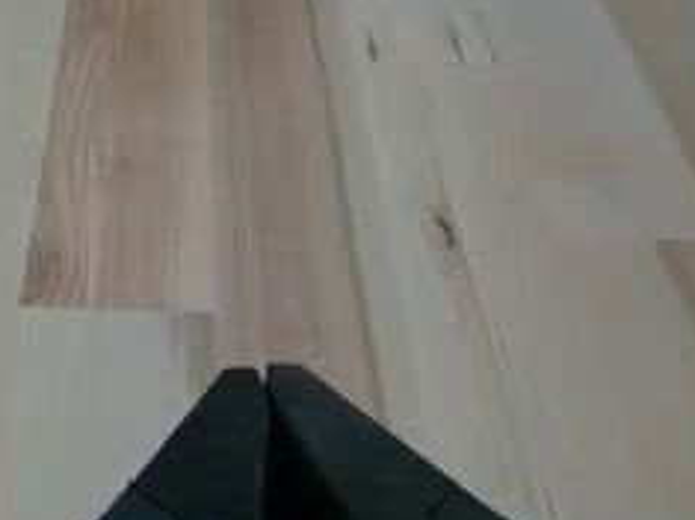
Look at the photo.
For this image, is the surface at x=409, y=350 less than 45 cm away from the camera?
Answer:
yes
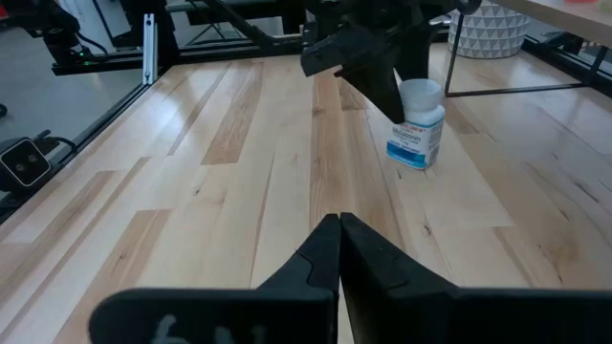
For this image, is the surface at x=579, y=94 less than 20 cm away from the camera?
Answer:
no
